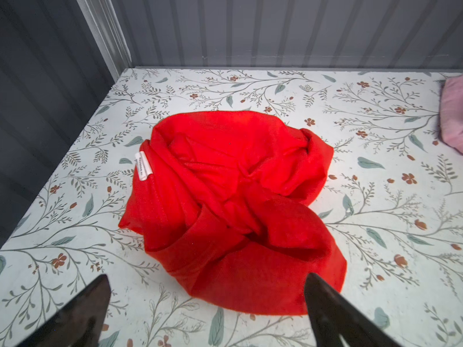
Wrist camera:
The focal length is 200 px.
Only counting the approach direction, the red cloth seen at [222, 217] is forward of the fingertip plane by 0.094 meters.
Only counting the approach direction, the white label is forward of the fingertip plane by 0.103 meters.
With the gripper as reference, the white label sits to the left.
The horizontal offset in the image from the tool tip to the red cloth is 0.018 meters to the right.
